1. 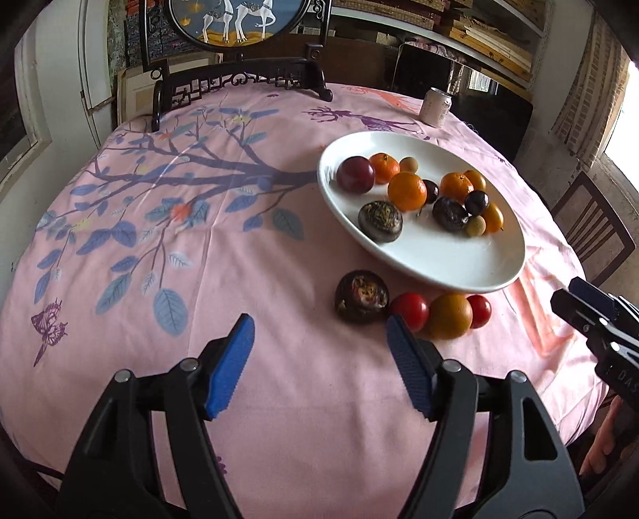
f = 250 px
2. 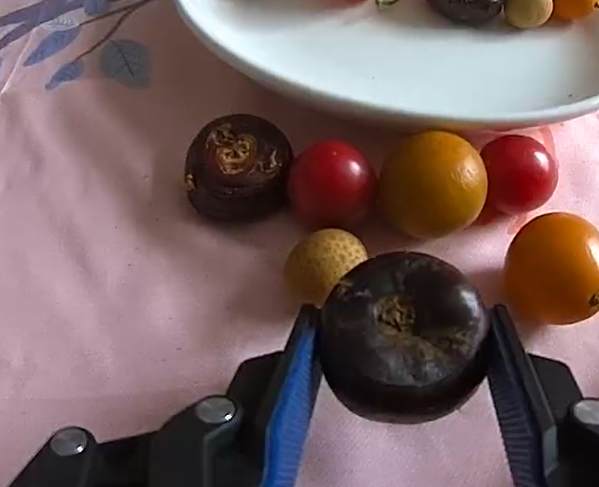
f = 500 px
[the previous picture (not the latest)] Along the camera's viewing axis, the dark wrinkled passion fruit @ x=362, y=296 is 6.5 inches out.
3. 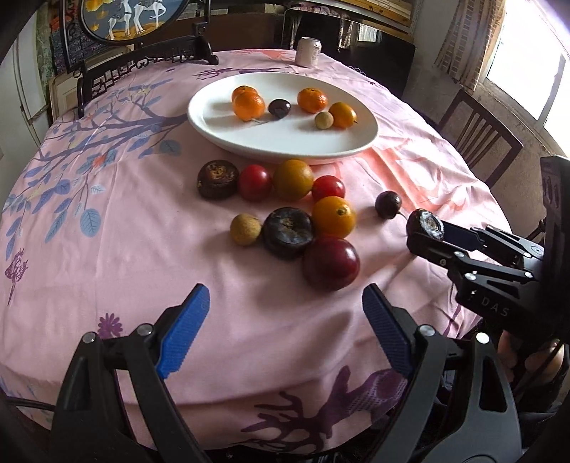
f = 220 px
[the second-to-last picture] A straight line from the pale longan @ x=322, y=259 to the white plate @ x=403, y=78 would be 4.0 inches long.
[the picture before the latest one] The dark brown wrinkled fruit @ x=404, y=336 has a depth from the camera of 4.2 inches.
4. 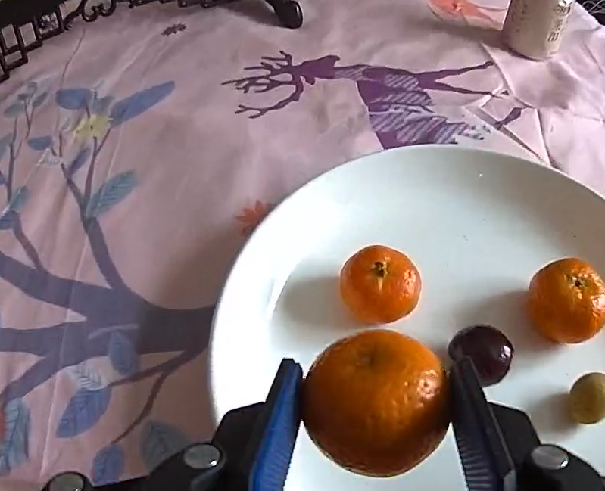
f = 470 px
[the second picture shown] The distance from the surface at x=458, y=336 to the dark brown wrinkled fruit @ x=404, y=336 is 0.5 inches.
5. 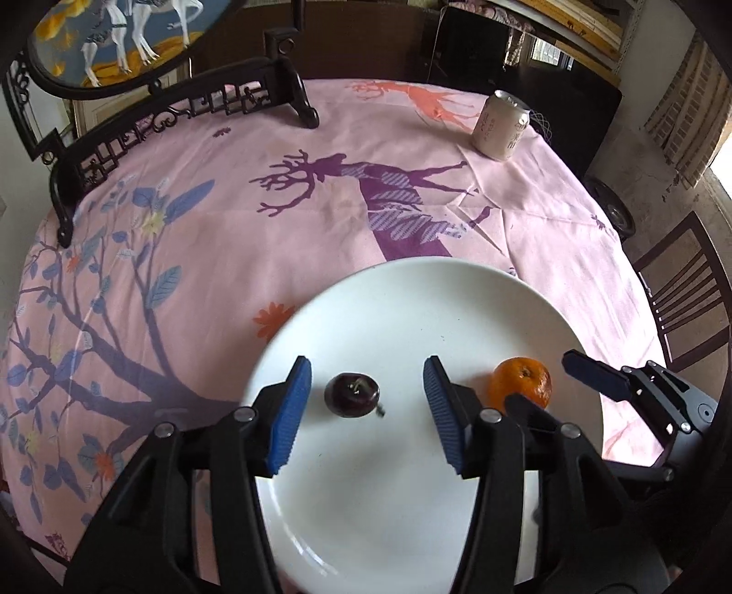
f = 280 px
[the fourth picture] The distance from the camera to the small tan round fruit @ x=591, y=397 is 6.9 inches.
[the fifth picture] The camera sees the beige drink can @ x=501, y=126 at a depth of 11.3 inches.
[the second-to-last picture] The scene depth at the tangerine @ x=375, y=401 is 4.1 inches.
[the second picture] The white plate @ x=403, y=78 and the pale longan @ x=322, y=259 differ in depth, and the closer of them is the pale longan.
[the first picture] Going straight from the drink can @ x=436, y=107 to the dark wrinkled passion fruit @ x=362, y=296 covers 20.2 inches.
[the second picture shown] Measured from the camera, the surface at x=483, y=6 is 8.2 inches away.
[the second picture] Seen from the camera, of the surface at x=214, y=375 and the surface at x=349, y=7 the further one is the surface at x=349, y=7.
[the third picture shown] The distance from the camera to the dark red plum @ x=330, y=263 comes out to 5.3 inches.
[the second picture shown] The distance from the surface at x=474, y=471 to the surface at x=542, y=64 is 7.3 inches.
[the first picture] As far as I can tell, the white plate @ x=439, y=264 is 8.2 inches from the camera.
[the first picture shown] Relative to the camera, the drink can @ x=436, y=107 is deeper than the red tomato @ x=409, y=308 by 11.2 inches.
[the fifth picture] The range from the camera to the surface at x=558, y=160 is 14.1 inches.
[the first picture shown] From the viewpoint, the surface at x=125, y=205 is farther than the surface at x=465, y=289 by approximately 2.3 inches.
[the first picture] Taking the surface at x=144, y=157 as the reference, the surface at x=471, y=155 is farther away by 4.4 inches.
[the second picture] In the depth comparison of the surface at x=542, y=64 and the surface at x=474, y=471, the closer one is the surface at x=474, y=471.
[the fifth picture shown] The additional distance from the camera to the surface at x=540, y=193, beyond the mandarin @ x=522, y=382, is 5.8 inches.
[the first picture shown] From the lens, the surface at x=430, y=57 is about 74.1 inches away.
